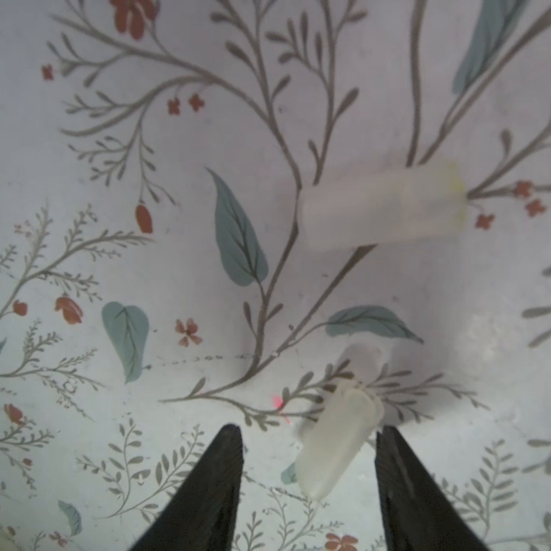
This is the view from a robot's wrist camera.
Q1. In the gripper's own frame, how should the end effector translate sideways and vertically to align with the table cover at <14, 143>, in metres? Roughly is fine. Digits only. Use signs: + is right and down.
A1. (-0.10, -0.08)

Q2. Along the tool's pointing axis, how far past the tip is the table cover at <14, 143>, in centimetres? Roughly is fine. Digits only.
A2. 4

